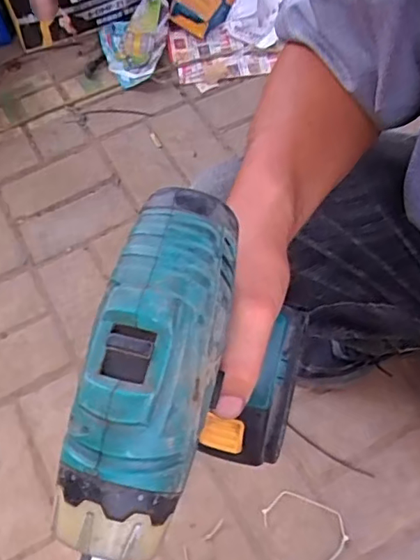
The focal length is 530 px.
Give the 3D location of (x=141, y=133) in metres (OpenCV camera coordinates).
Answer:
(-0.127, -0.270, 0.990)

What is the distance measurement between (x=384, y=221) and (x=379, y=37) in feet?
0.533

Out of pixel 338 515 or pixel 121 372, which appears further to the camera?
pixel 338 515

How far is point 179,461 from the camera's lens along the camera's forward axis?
0.196 meters

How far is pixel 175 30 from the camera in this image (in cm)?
110.0

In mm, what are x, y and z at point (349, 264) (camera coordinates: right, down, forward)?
(109, -12, 422)

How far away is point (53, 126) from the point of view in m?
0.992

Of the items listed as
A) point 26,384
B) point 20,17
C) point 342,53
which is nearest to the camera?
point 342,53

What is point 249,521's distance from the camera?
0.651m

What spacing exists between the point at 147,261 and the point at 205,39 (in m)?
1.022

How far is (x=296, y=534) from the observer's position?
645 millimetres

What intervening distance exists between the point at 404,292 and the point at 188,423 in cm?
29.5

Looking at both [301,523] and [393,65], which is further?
[301,523]

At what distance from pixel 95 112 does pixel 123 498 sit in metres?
0.940

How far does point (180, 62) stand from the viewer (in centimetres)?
107.7

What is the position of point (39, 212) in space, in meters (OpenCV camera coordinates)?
(-0.293, -0.116, 0.908)

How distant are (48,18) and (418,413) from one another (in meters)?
0.987

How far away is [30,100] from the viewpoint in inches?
40.66

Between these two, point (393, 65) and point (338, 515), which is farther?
point (338, 515)

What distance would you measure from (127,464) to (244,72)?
3.293 ft

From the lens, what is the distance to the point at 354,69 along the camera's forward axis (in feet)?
1.181

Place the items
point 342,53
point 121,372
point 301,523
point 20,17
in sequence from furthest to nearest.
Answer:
1. point 20,17
2. point 301,523
3. point 342,53
4. point 121,372

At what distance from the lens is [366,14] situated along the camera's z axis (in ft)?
1.029
